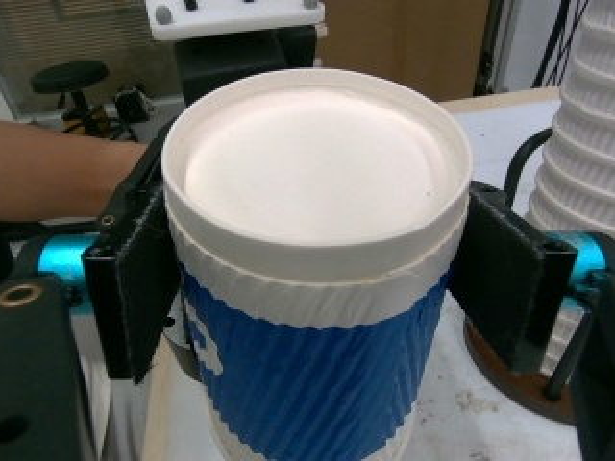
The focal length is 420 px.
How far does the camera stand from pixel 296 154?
0.268 feet

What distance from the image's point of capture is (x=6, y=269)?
0.42 metres

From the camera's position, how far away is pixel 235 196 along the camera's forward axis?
2.92 inches

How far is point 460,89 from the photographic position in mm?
2070

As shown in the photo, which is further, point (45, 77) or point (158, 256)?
point (45, 77)

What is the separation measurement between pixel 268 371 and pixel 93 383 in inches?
13.48

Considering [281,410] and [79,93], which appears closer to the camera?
[281,410]

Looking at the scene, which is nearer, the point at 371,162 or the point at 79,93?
the point at 371,162

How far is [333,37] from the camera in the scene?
1.81 m

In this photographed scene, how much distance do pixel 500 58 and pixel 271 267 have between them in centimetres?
226.3

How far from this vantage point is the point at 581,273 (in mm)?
76

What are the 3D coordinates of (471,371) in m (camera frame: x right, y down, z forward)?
(0.098, 0.084, 0.257)

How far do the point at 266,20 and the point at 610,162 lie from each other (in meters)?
0.14

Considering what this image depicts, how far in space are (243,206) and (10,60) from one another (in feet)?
9.43

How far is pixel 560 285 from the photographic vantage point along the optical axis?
0.239 feet

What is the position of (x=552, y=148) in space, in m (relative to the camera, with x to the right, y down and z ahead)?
(0.112, -0.038, 0.199)

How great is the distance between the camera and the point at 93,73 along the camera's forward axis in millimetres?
1695

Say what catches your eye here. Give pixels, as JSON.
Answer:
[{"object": "brown disc", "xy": [521, 381]}]
